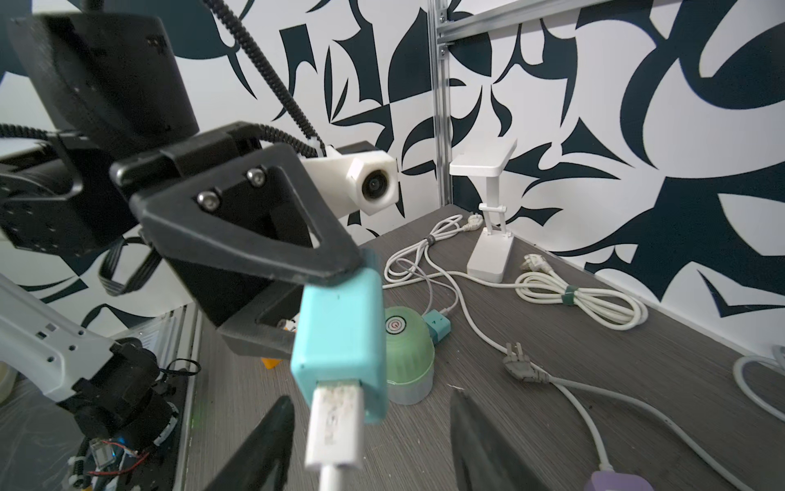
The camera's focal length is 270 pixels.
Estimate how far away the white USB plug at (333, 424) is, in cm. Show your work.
Physical span ≈ 1.4 cm
Opposite edges: (308, 424), (364, 426)
Span in pixels = sqrt((364 - 308)^2 + (426 - 424)^2) = 56 px
Distance from the camera = focal length * physical span / span in pixels = 270 * 1.4 / 56 = 6.8 cm
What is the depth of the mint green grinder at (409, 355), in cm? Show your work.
Physical span ≈ 12.3 cm
Opposite edges: (408, 307), (412, 404)
Span in pixels = sqrt((412 - 408)^2 + (404 - 307)^2) = 97 px
Distance from the camera = focal length * physical span / span in pixels = 270 * 12.3 / 97 = 34.2 cm
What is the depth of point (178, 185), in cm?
10.6
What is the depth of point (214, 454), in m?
0.384
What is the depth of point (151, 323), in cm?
64.6
